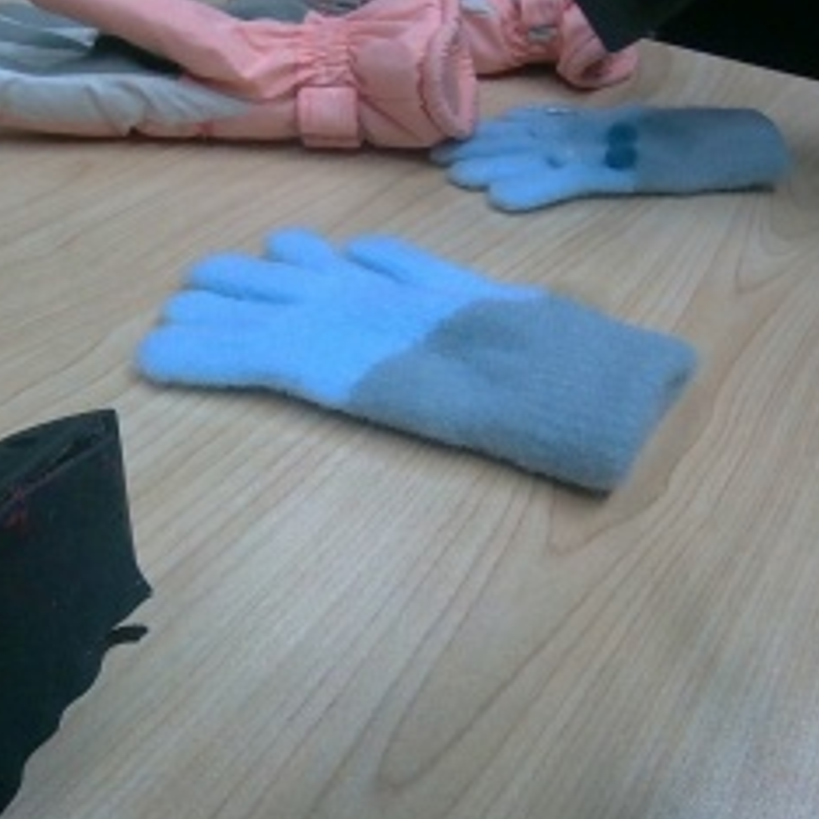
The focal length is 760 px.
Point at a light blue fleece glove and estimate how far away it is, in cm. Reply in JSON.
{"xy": [449, 355], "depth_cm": 18.6}
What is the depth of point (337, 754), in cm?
12.5
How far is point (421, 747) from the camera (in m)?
0.13
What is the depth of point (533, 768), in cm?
12.5
